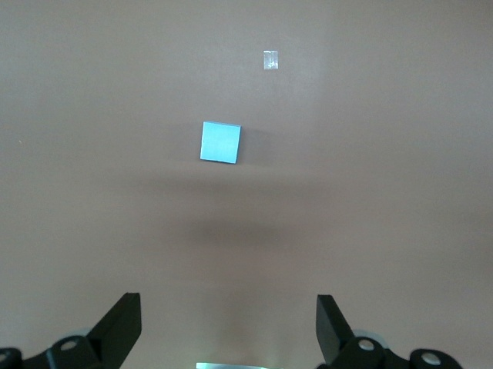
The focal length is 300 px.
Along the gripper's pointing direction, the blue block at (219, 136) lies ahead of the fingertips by 34 cm.
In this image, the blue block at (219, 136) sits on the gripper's left.
